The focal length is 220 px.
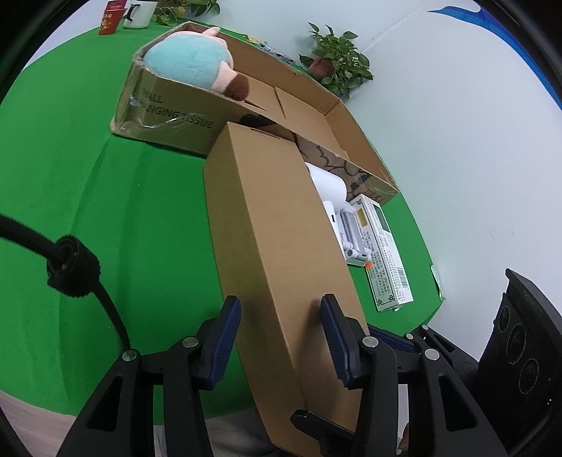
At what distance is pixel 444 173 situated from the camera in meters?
0.598

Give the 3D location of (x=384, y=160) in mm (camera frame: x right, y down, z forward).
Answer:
(459, -363, 817)

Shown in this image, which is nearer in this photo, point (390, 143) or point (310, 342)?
point (310, 342)

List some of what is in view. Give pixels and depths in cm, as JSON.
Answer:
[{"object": "long plain brown carton", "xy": [274, 211], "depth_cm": 14.8}, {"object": "big open cardboard box", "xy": [316, 105], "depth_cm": 50.8}]

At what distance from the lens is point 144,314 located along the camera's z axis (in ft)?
0.387

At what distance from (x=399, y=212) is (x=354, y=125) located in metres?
0.294

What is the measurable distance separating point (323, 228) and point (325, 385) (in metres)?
0.115

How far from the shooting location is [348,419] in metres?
0.095

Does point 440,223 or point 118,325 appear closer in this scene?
point 118,325

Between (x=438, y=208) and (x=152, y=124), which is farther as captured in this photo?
(x=438, y=208)

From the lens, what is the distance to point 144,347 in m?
0.108

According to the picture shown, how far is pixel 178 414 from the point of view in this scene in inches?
1.63

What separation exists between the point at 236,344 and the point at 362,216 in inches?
10.41

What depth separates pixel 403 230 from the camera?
1.701 ft

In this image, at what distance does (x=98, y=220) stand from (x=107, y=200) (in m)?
0.020

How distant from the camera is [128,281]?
11.9cm

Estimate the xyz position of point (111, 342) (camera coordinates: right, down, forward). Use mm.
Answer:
(-106, 62, 95)

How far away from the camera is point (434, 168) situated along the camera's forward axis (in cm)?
63.3
